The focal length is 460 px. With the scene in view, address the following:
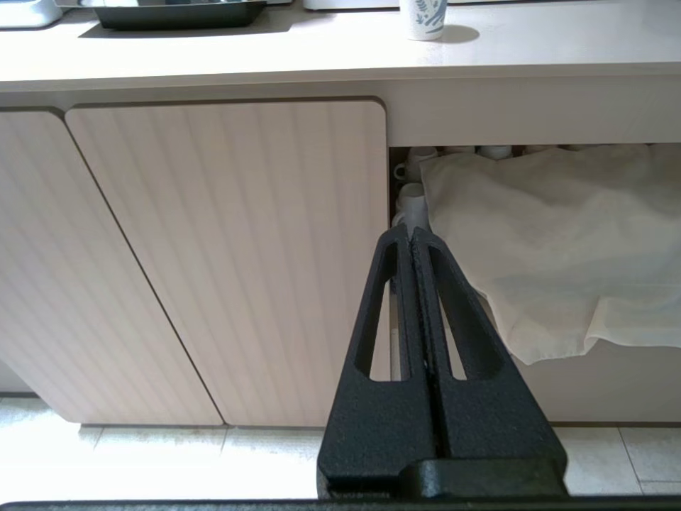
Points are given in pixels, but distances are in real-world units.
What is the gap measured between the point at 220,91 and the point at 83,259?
0.40m

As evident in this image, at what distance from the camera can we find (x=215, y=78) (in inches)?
21.63

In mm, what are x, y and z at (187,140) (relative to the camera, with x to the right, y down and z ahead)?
(-193, -146, 604)

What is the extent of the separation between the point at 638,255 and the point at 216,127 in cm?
73.1

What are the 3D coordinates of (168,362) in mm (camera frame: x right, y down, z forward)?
(-349, 218, 965)

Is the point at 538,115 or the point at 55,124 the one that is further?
the point at 55,124

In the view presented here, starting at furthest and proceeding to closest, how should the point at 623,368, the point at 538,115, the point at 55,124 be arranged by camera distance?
the point at 623,368 → the point at 55,124 → the point at 538,115

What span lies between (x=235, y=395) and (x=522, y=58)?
2.841 ft

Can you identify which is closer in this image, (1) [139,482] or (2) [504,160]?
(2) [504,160]

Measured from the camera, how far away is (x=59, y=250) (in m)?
0.77

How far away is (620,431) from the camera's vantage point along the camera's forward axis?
3.487 feet

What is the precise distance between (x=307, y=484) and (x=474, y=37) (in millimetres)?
955

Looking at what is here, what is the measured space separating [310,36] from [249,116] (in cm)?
14.9

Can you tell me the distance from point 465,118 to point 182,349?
689mm

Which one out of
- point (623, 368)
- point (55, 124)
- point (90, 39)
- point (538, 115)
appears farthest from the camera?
point (623, 368)

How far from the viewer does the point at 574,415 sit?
103.9cm

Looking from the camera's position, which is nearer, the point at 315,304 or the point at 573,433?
the point at 315,304

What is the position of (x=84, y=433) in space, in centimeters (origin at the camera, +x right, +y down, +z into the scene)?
(-64.6, 45.1, 120.4)

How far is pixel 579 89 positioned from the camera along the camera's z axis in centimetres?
52.2

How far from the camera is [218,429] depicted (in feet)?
3.84

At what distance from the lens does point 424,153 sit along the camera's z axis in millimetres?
892

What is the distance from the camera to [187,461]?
3.684 feet

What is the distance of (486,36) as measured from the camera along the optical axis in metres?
0.58
